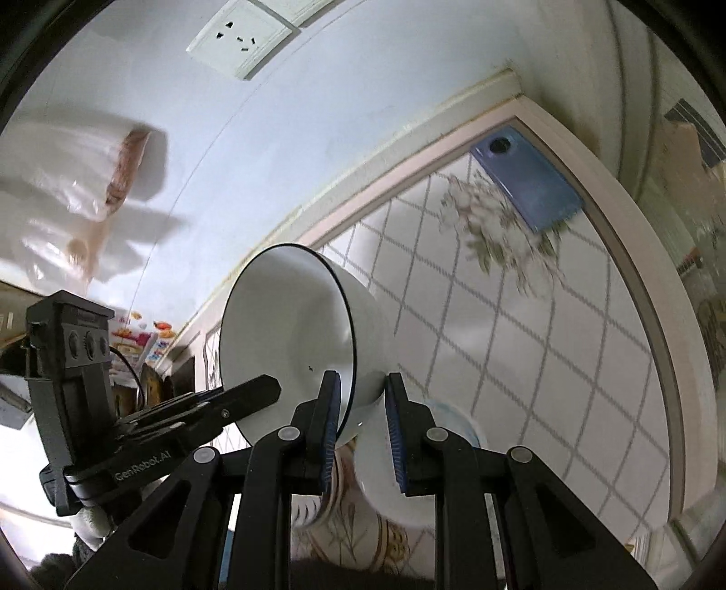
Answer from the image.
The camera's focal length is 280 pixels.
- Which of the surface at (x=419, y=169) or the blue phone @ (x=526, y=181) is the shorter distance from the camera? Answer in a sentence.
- In this photo, of the surface at (x=419, y=169) and the blue phone @ (x=526, y=181), the one closer to the camera is the blue phone @ (x=526, y=181).
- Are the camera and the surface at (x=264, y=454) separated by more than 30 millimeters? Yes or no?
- yes
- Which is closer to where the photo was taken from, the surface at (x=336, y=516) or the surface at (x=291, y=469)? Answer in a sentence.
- Out of the surface at (x=336, y=516) and the surface at (x=291, y=469), closest to the camera is the surface at (x=291, y=469).
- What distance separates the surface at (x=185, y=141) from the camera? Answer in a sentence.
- In this image, the depth of the surface at (x=185, y=141) is roughly 287 millimeters.
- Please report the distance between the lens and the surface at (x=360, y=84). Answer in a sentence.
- In camera coordinates, the surface at (x=360, y=84) has a depth of 285 millimeters.
